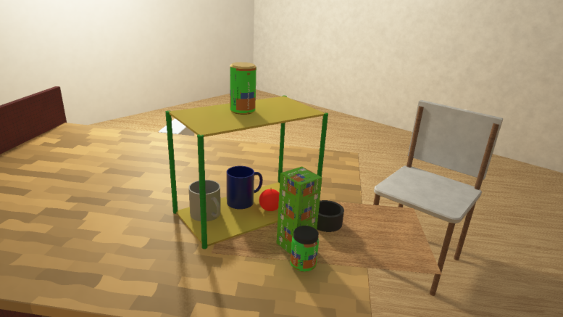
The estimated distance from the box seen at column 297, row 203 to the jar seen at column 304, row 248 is 0.10 m.
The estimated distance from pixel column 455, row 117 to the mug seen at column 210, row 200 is 1.49 m.
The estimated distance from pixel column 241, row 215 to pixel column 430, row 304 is 1.27 m.
